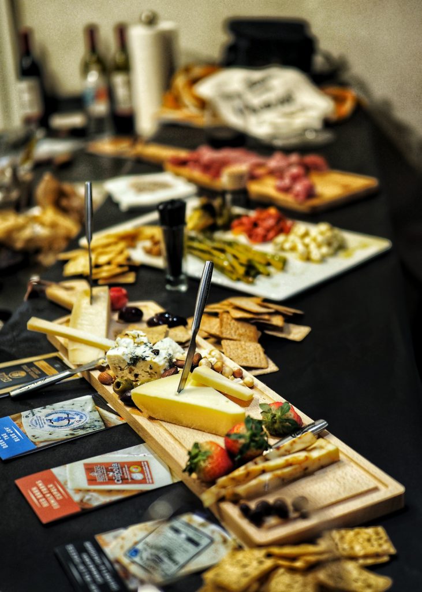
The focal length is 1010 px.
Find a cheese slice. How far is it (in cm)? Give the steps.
Position in the image: (287, 472)
Edge pixels: (225, 498), (336, 447)
Size in the image = sqrt((336 - 225)^2 + (498 - 447)^2) = 122 px
True size: about 10.9 cm
Distance from the camera = focal length * true size / size in the image = 1010 * 10.9 / 122 = 90.2 cm
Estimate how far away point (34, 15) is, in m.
2.70
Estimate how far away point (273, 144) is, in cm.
204.7
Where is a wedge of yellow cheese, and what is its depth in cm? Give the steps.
Position in the image: (189, 404)
Edge pixels: (131, 392), (244, 419)
Size in the image = sqrt((244 - 131)^2 + (419 - 392)^2) = 116 px
True size: about 11.1 cm
Distance from the camera = focal length * true size / size in the image = 1010 * 11.1 / 116 = 96.6 cm
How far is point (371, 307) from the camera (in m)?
1.28
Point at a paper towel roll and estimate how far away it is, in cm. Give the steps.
Position in the image: (150, 69)
Edge pixels: (144, 136), (156, 24)
Size in the image = sqrt((156 - 144)^2 + (136 - 24)^2) = 113 px
True size: about 25.4 cm
Distance from the camera = focal length * true size / size in the image = 1010 * 25.4 / 113 = 227.0 cm
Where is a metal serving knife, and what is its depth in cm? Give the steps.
Position in the image: (196, 320)
Edge pixels: (178, 392), (210, 261)
Size in the image = sqrt((210 - 178)^2 + (392 - 261)^2) = 135 px
True size: about 13.2 cm
Distance from the camera = focal length * true size / size in the image = 1010 * 13.2 / 135 = 98.8 cm
